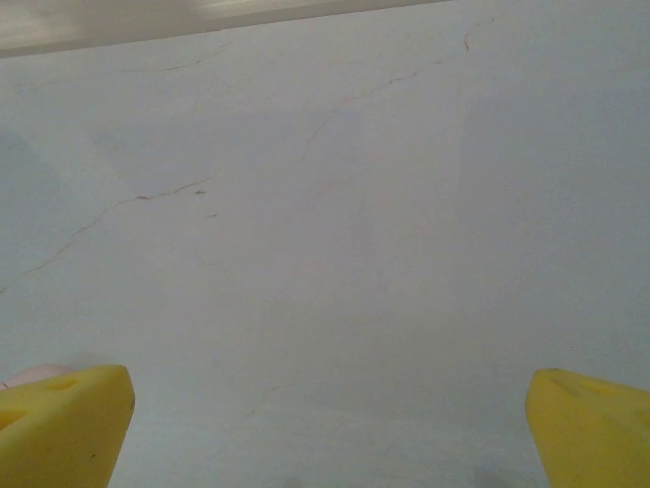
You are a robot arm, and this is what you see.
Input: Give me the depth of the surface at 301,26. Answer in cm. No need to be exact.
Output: ~37 cm
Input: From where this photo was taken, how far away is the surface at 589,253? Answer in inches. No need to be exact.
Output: ~7 in
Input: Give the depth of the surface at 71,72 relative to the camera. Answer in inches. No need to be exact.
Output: ~16 in
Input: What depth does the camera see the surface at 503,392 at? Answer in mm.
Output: ~146 mm
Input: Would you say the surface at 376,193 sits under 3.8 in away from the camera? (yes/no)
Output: no
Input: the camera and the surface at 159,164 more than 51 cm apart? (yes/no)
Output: no
